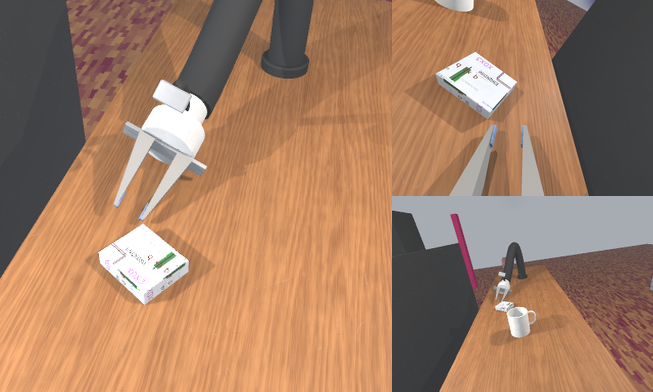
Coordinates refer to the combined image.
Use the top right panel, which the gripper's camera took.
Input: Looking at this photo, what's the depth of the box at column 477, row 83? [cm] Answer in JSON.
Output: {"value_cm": 15.5}
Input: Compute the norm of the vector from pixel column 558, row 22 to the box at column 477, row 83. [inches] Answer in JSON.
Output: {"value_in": 112.3}
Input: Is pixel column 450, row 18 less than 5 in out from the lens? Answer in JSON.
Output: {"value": false}
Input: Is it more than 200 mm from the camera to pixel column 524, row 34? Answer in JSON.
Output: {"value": true}
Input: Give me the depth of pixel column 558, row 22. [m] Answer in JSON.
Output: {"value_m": 2.418}
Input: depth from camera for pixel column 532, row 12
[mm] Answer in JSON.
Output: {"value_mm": 411}
